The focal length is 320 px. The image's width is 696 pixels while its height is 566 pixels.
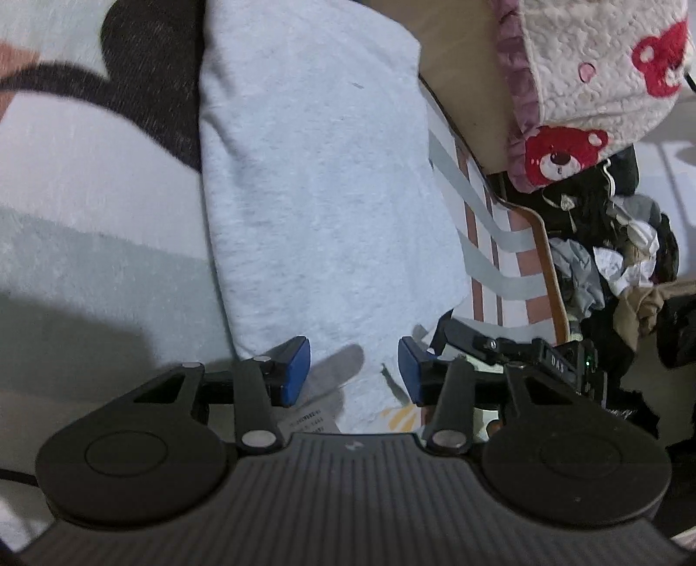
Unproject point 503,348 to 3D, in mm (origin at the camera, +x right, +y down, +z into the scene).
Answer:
(116, 59, 223)

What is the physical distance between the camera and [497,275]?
0.677 metres

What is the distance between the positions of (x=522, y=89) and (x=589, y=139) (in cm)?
25.6

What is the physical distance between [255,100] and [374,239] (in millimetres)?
114

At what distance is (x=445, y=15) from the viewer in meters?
0.342

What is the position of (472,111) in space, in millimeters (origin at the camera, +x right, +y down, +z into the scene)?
(234, -306, 543)

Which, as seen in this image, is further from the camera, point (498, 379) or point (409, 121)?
point (409, 121)

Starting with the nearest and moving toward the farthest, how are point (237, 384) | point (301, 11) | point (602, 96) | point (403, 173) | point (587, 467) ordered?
point (587, 467) → point (237, 384) → point (301, 11) → point (403, 173) → point (602, 96)

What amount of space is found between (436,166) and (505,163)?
41.4 centimetres

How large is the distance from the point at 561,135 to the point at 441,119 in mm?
305

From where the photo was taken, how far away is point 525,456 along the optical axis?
0.049 m

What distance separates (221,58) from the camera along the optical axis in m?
0.127

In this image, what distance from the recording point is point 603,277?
26.20 inches

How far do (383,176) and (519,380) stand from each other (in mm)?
183

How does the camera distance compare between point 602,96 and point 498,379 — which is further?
point 602,96

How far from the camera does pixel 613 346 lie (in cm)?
65.0

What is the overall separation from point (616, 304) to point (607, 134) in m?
0.438

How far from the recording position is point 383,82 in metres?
0.261

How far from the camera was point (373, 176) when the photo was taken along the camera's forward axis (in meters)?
0.223

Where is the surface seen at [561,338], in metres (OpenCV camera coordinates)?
(0.529, 0.170, 0.680)

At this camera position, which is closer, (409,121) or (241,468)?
(241,468)

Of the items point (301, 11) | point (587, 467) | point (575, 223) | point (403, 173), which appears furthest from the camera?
point (575, 223)

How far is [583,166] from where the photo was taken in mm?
586
